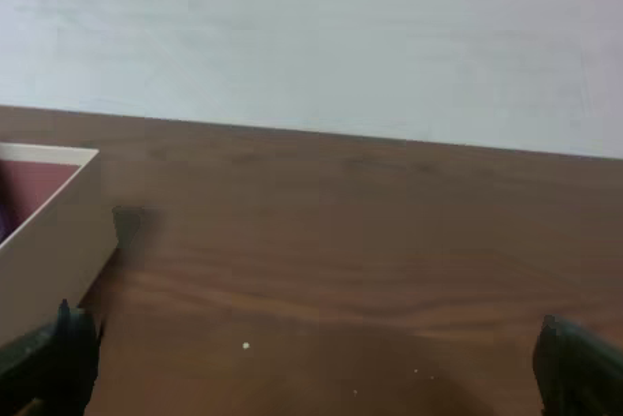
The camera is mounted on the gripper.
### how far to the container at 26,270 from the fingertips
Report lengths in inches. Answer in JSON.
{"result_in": 9.3}

